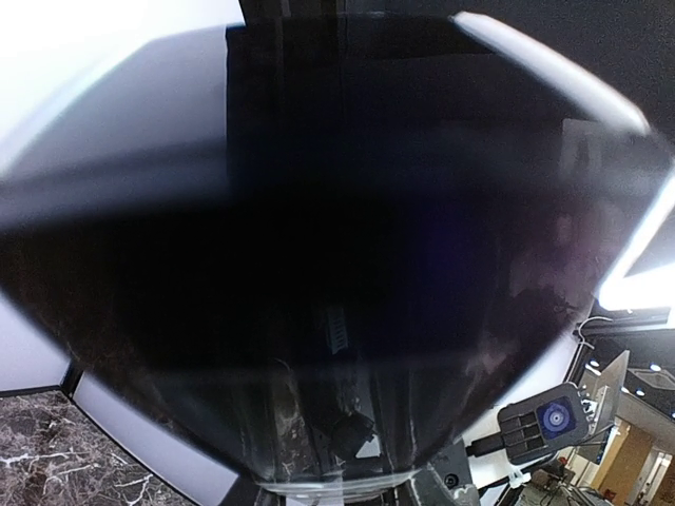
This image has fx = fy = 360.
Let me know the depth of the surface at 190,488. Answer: 66 cm
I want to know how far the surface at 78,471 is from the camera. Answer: 45 cm
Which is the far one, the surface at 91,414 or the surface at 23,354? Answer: the surface at 91,414
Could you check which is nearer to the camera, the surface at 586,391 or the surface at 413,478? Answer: the surface at 413,478
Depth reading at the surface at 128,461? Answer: 59 cm
